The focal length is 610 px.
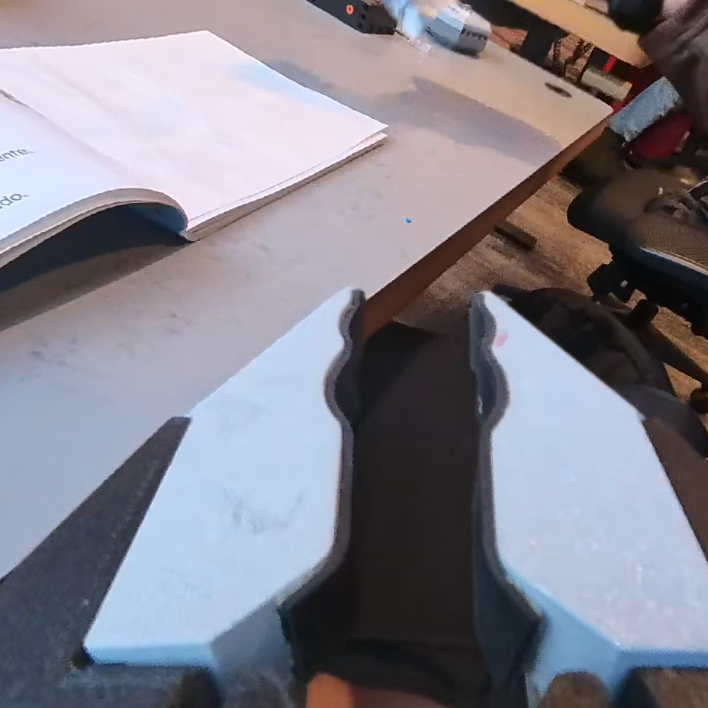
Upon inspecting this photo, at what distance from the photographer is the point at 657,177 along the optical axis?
4.637 feet

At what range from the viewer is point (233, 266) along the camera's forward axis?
22.6 centimetres

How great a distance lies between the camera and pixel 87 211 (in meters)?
0.176

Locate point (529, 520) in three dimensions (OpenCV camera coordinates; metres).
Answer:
(0.023, 0.021, 0.075)

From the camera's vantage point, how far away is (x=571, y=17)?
2.313 feet

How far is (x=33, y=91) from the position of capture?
25.8cm

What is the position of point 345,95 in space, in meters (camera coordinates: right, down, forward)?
(-0.002, -0.172, 0.412)

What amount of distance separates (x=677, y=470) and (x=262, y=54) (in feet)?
1.347

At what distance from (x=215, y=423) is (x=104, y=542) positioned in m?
0.023

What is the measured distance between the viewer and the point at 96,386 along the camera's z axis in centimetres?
16.8

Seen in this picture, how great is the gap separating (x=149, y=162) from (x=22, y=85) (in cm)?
5.8

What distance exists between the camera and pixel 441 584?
0.198m

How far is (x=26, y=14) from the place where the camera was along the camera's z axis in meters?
0.334

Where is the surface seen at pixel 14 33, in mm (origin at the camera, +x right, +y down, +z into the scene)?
(-157, -152, 312)

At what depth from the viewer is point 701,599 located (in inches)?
2.53
